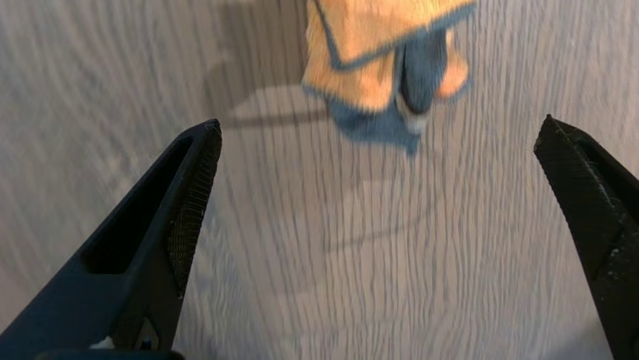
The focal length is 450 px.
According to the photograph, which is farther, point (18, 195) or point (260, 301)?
point (260, 301)

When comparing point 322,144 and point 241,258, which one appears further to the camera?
point 241,258

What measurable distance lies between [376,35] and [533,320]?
12.70 inches

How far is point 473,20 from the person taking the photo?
26.4cm

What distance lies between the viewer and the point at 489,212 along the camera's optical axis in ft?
1.119

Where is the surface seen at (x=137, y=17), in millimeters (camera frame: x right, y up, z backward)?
(-98, 88, -246)

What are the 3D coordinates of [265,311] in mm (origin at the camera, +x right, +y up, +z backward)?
(-42, -103, -370)

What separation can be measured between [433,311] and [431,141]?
0.166 metres

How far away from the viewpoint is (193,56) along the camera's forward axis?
25.9 centimetres

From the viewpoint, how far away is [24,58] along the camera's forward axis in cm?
25.3

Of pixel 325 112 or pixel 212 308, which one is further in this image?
pixel 212 308

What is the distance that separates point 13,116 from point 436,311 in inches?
13.31

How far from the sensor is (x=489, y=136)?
0.307 metres

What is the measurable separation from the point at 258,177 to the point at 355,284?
0.124 m

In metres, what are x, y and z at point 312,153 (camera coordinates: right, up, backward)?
(-0.004, 0.018, -0.299)

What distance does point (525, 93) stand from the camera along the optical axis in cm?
29.2

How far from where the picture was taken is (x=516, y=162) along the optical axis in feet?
1.050

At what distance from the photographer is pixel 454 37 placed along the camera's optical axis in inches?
10.51

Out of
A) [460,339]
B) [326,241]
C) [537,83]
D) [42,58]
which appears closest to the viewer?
[42,58]

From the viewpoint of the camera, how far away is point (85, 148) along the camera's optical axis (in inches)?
11.17

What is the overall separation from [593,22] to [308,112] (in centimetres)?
19.0

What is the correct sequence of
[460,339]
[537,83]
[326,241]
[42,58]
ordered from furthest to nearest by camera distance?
[460,339] → [326,241] → [537,83] → [42,58]
